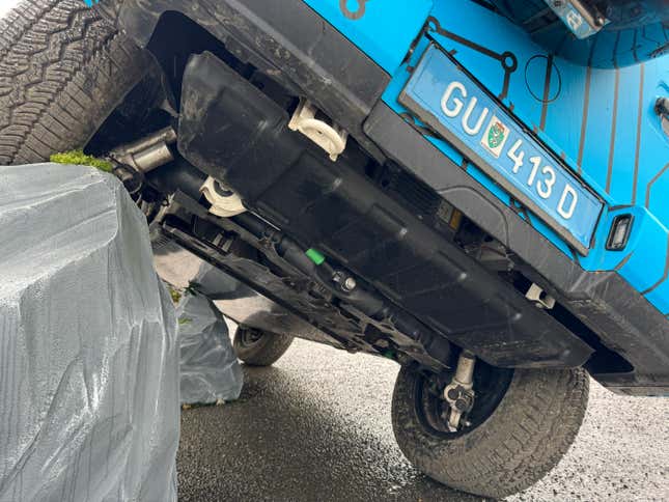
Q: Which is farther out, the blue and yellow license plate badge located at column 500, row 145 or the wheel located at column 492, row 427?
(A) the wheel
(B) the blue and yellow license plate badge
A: A
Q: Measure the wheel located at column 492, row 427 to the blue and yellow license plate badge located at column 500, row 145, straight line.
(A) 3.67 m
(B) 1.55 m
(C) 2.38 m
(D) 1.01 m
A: D
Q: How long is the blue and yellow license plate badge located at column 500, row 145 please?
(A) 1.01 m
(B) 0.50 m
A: B
